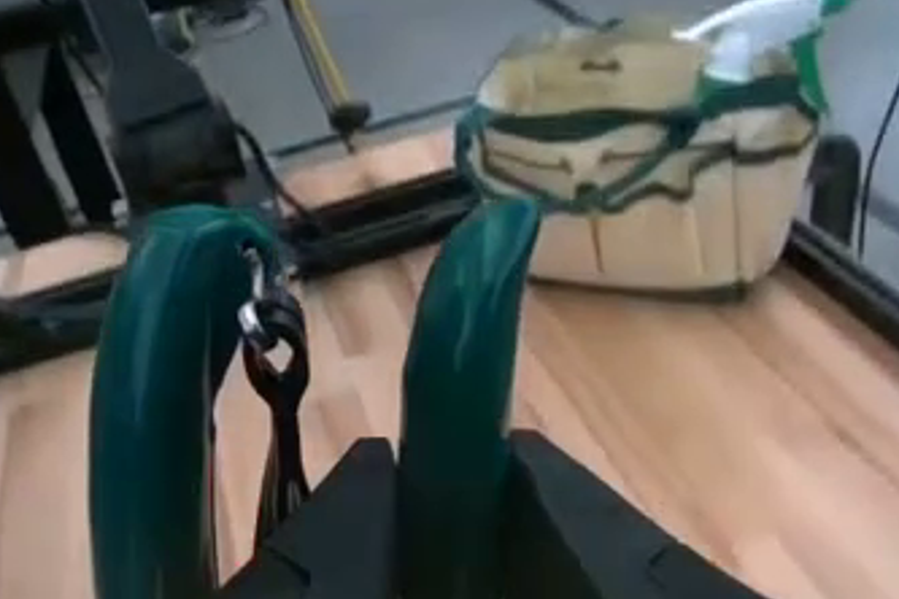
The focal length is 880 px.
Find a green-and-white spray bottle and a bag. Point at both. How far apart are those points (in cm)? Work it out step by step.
Green-and-white spray bottle: at (776, 20), depth: about 49.5 cm
Bag: at (654, 160), depth: about 48.7 cm
Gap in the image plane: about 11.0 cm
Depth gap = 49.5 - 48.7 = 0.8 cm
Distance = sqrt(gap in the image plane^2 + depth gap^2) = sqrt(11.0^2 + 0.8^2) = 11.0 cm
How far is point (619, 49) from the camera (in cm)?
53.9
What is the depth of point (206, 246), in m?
0.090
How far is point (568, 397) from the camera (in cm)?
51.3
